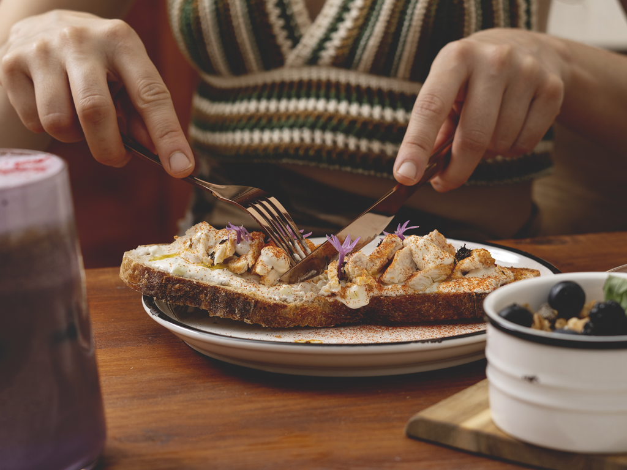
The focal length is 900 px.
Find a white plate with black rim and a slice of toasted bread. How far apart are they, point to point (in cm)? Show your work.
White plate with black rim: pixel (336, 339), depth ≈ 48.0 cm
Slice of toasted bread: pixel (292, 305), depth ≈ 49.9 cm
Difference across the image ≈ 2.9 cm
Depth difference = 49.9 − 48.0 = 1.9 cm
Straight-line distance = √(difference across the image² + depth difference²) = √(2.9² + 1.9²) = 3.5 cm
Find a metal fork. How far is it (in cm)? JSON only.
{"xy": [247, 204], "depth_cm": 54.1}
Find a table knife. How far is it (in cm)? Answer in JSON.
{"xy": [368, 220], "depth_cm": 54.6}
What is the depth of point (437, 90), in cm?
57.5
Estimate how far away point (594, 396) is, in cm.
37.0
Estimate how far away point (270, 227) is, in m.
0.540
